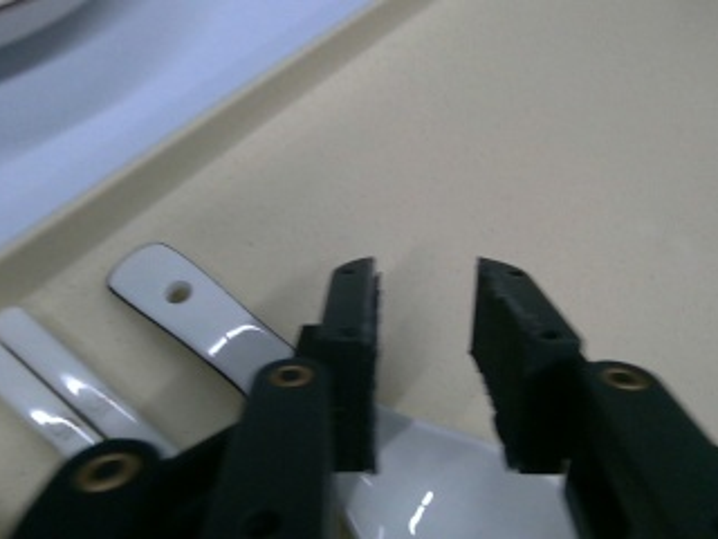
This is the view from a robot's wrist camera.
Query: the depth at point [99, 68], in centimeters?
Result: 16.4cm
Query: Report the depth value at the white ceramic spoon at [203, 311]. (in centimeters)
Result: 12.8cm
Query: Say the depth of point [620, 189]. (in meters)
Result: 0.175m
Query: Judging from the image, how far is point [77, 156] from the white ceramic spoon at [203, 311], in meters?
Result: 0.065m
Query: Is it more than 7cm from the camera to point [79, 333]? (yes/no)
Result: yes
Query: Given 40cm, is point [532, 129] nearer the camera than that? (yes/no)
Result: yes
